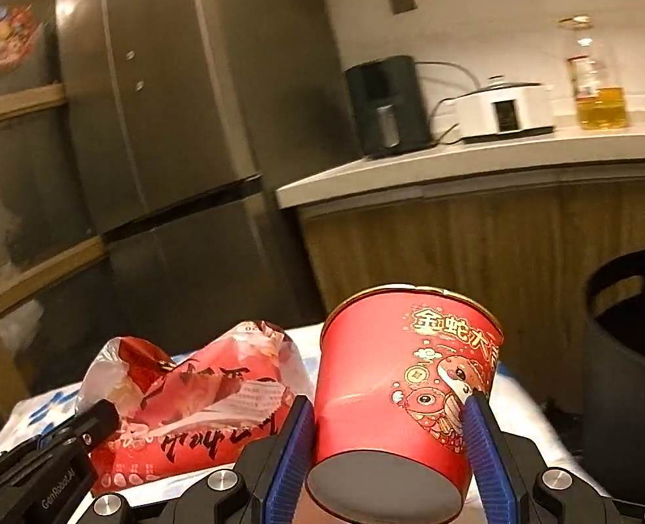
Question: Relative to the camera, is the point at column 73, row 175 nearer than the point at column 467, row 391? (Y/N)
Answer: N

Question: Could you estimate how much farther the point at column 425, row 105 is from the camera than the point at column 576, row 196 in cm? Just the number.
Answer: 55.6

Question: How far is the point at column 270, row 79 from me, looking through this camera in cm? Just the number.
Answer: 97.6

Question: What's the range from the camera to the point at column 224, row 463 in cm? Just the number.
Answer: 15.5

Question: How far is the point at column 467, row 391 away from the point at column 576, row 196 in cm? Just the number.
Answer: 73.2

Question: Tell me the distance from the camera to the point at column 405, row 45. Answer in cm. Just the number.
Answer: 121.5

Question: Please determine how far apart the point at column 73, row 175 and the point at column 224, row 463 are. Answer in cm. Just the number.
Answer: 150.0

